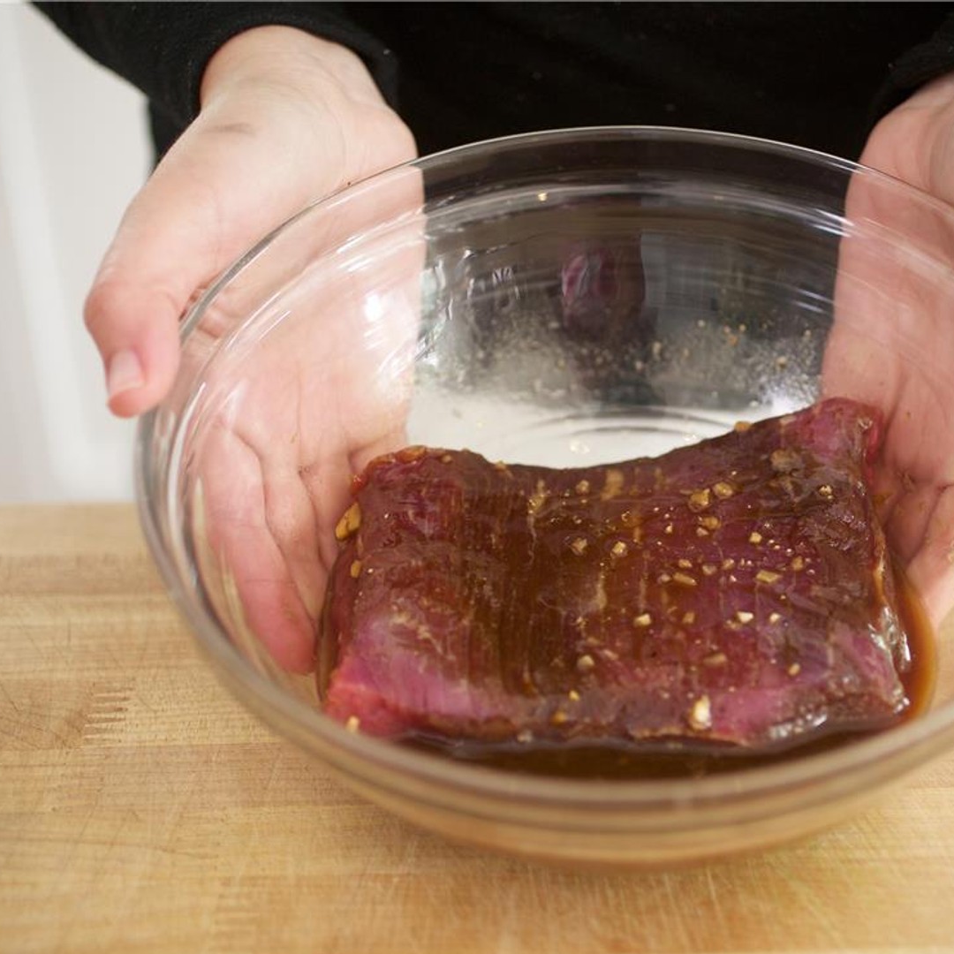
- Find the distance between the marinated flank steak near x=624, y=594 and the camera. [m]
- ~0.481 m
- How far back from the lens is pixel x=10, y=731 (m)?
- ~0.500 m
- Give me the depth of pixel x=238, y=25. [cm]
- ~60.0 cm
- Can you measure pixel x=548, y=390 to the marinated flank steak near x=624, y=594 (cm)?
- ~11.4 cm
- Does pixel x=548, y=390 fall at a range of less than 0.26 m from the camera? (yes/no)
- no
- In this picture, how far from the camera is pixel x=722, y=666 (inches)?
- ~18.3 in
